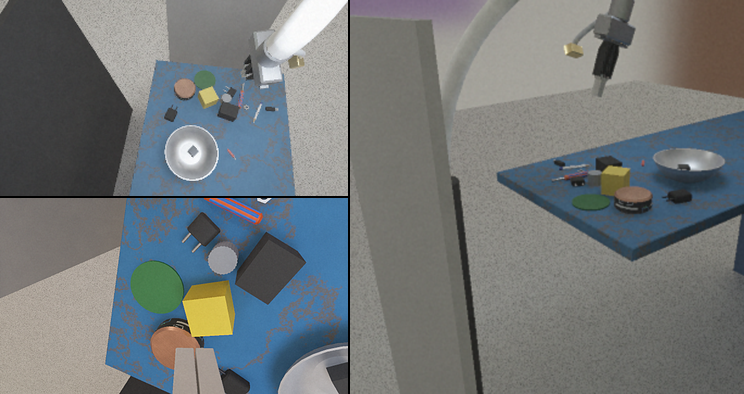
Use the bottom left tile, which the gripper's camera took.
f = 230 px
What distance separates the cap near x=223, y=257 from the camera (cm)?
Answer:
About 27.8 centimeters.
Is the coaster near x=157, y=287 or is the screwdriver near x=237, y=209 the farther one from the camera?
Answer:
The coaster.
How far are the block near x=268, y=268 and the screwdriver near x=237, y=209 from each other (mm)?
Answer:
About 80 millimeters.
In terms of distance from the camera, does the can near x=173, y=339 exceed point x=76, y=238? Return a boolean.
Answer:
False
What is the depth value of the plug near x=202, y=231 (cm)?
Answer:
About 28.7 centimeters.
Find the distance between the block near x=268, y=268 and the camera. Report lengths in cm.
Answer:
About 24.9 centimeters.
